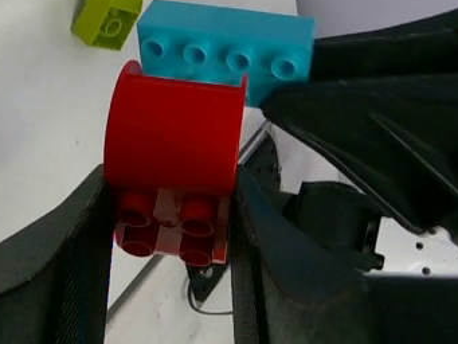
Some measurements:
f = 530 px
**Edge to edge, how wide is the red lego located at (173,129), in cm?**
Just about 3.1 centimetres.

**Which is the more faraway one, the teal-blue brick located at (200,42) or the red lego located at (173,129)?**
Looks like the teal-blue brick.

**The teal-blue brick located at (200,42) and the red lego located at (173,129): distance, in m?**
roughly 0.067 metres

